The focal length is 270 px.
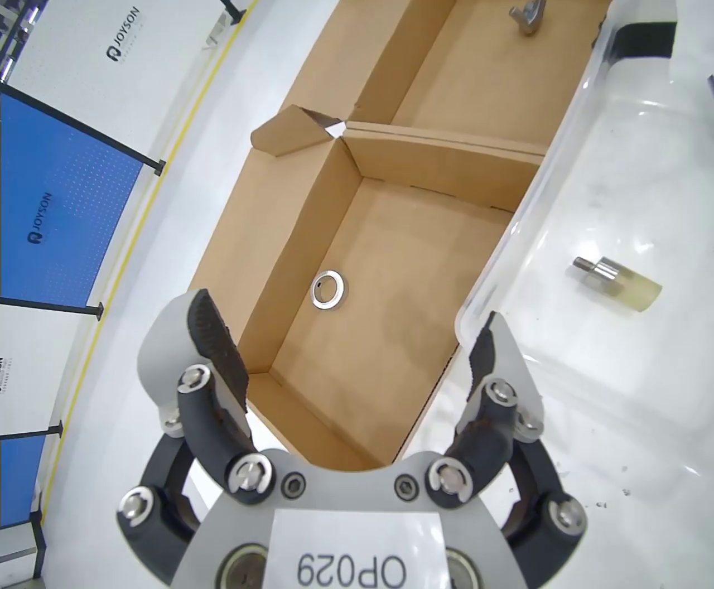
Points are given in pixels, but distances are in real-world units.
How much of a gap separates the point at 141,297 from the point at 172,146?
1.27 metres

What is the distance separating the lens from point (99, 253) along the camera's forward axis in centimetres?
215.3

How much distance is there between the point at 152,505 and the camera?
0.06 metres

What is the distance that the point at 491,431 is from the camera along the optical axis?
0.07 m

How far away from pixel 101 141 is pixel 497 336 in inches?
112.77

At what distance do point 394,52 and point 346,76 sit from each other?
0.06m

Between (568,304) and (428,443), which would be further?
(428,443)

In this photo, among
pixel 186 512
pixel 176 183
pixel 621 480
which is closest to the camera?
pixel 186 512

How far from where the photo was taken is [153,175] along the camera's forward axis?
7.280ft

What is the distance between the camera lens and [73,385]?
221.9 cm

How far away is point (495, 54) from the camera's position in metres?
0.29

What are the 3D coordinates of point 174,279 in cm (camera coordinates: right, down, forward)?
(-114.7, -13.7, 175.9)

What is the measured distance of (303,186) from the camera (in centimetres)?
31.5

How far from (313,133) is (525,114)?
0.23 m

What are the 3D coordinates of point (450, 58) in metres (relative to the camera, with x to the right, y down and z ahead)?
(0.132, -0.306, 0.320)

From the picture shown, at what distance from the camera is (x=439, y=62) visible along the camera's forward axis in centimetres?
32.6

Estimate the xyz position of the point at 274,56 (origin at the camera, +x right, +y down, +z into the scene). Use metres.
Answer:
(-0.482, -1.643, 1.714)

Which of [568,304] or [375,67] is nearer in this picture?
[568,304]

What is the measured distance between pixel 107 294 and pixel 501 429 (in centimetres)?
298.0

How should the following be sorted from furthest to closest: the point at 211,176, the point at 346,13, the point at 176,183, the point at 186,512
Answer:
the point at 176,183, the point at 211,176, the point at 346,13, the point at 186,512

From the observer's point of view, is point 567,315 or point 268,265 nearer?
point 567,315

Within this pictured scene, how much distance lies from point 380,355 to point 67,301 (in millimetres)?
2976

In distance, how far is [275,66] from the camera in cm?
168.0
